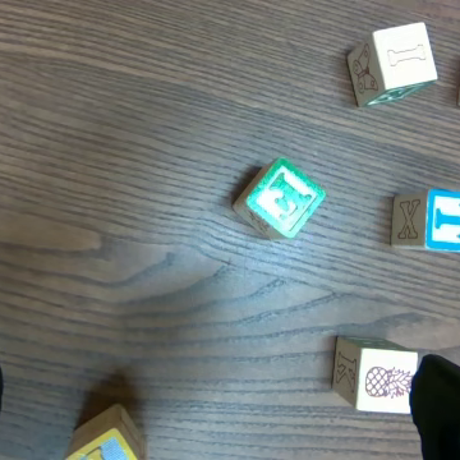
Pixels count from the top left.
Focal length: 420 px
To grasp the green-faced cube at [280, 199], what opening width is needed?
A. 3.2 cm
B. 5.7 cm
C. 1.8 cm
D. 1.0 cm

A

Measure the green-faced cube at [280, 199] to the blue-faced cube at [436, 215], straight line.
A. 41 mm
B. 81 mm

B

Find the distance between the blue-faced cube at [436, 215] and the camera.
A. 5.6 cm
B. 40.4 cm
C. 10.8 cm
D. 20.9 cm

D

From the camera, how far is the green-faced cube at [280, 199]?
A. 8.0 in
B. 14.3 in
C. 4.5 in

A

